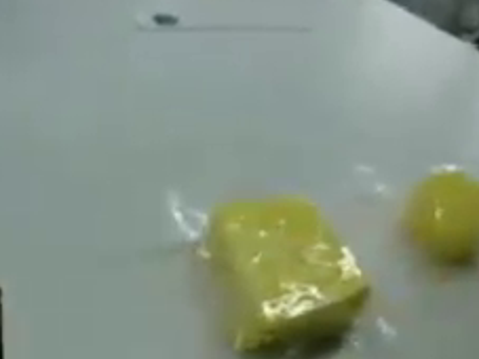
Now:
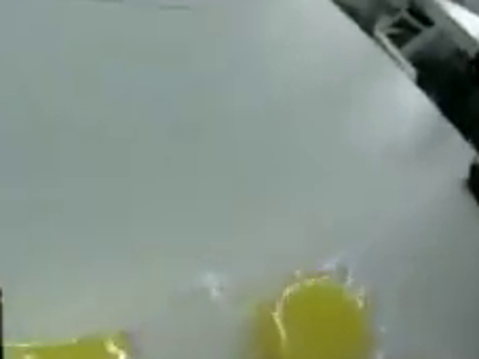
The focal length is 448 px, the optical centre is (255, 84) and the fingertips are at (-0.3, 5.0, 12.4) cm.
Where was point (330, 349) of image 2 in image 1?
[469, 213]
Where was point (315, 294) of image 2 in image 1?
[449, 177]
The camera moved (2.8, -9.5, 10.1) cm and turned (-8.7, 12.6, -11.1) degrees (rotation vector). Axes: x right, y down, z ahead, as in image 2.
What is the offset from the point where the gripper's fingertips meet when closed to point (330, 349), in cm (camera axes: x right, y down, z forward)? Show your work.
In image 1: (469, 213)
Lens distortion: too large to triangulate
Depth by eye ~ 24.8 cm
Right of the camera ~ 4.8 cm
Down from the camera ~ 16.9 cm
Offset = (right, down, depth) - fingertips = (4.8, 16.9, 24.8) - (-0.3, 5.0, 12.4) = (5.1, 11.9, 12.4) cm
Would the fingertips close on that exact spot? no
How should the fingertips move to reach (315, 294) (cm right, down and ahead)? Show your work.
In image 1: (449, 177)
Lens distortion: significant, but it mostly cancels in the depth
Corrected for the turn = (449, 177) rotated by (8.7, -12.6, 11.1) degrees = (325, 128)
Shift in y = 128 - 294 = -166 px
Pixels from centre = 128 - 84 = 44 px
Depth = (focal length * move down - pixels from centre * move ahead) / shift = (448 * (-9.5) - 44 * 10.1) / (-166) = (-4256 - 444.4) / (-166) = -4700.4 / (-166) = 28.3 cm
Right of the camera ~ 4.1 cm
Down from the camera ~ 14.4 cm
Offset = (right, down, depth) - fingertips = (4.1, 14.4, 28.3) - (-0.3, 5.0, 12.4) = (4.4, 9.4, 15.9) cm
Would the fingertips close on that exact spot? no
